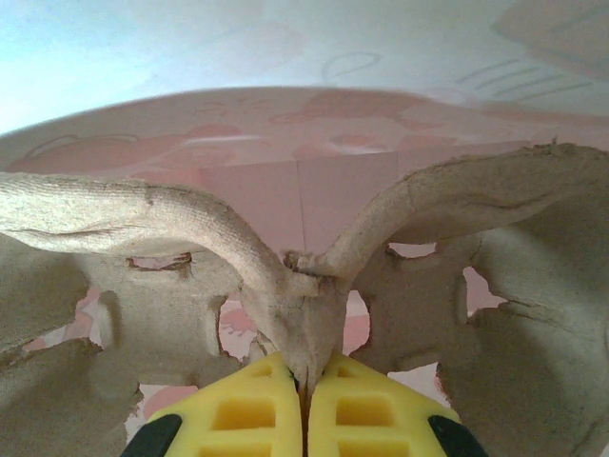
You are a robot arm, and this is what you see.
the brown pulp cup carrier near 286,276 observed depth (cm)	7.6
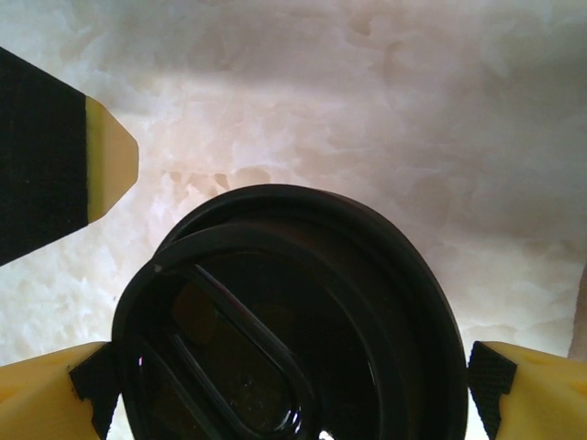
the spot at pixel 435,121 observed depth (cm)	17.4
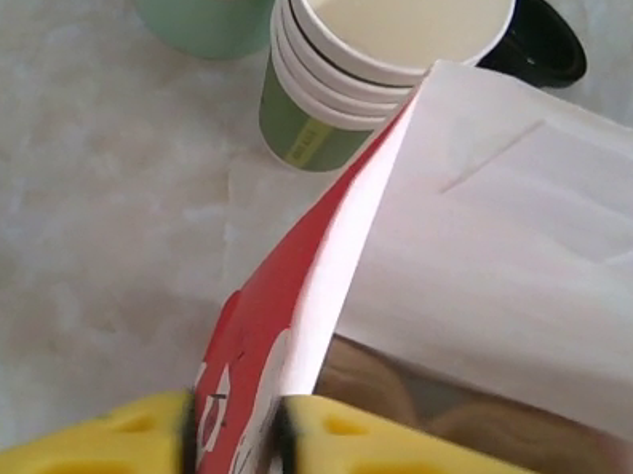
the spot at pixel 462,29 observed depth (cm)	25.7
